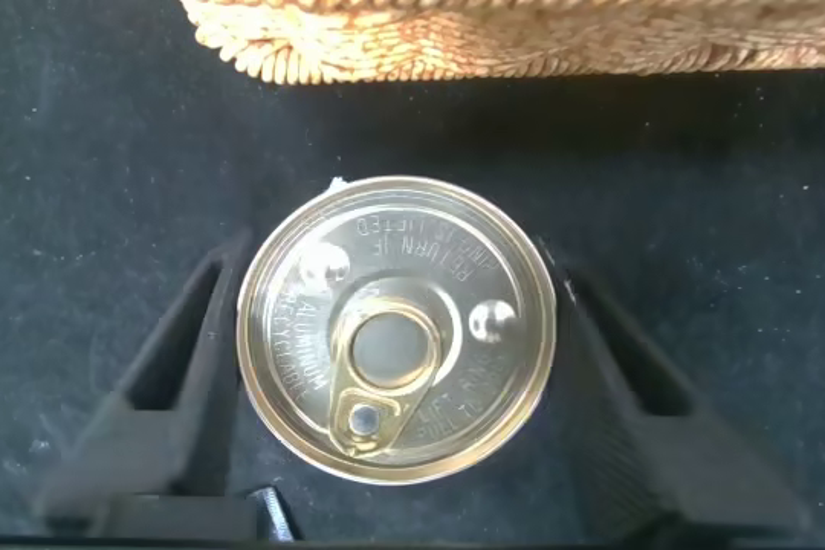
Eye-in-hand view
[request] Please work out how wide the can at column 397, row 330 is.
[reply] 7.1 centimeters
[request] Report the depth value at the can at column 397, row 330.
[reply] 10.8 centimeters
